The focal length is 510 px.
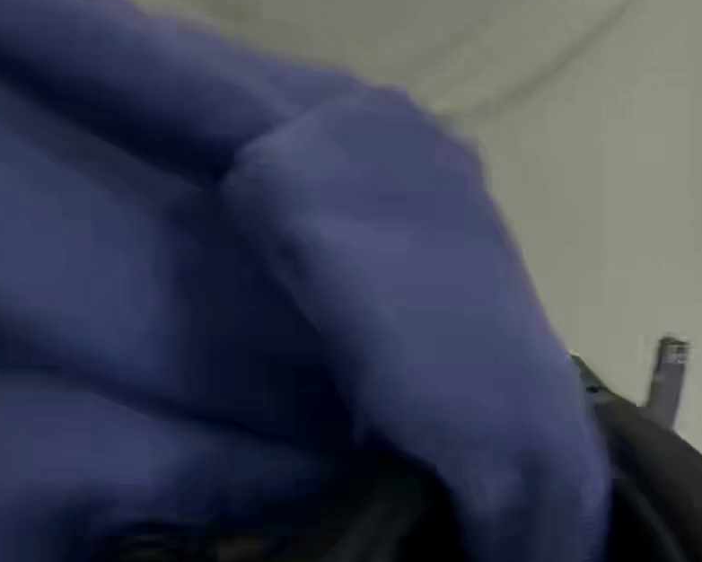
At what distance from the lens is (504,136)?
210 millimetres

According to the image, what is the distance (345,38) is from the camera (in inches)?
6.12

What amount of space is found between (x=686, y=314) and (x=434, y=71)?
1.208 ft

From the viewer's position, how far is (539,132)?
0.738ft

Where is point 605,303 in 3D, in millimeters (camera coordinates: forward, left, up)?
(294, -155, -20)

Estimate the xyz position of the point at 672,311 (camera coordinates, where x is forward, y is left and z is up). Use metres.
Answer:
(0.376, -0.264, -0.039)

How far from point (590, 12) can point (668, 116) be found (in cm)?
14.4

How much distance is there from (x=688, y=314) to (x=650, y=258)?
13.3 centimetres

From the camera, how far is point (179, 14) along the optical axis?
12.3 centimetres

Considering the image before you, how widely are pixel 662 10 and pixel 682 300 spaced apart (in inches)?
10.13

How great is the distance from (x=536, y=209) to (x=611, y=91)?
4.25 inches

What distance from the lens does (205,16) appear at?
128mm

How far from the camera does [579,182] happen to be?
0.836 feet

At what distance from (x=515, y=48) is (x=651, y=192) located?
188 mm

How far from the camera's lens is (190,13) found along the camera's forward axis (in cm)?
12.6

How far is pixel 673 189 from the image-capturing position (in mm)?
346

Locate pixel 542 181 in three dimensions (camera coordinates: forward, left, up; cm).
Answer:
(23.3, -9.3, 4.7)

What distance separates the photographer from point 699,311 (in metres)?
0.426
